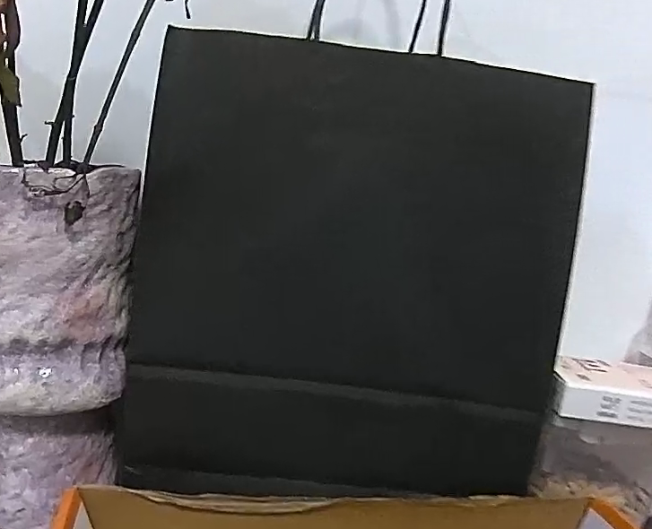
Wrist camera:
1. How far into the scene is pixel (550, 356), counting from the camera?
14.9 inches
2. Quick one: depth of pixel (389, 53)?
14.7 inches
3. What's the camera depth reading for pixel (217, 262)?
14.7 inches
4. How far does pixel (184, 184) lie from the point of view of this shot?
14.5 inches
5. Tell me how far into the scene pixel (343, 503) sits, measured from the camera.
14.0 inches
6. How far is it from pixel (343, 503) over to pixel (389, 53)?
10.1 inches
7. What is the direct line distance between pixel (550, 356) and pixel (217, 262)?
7.9 inches
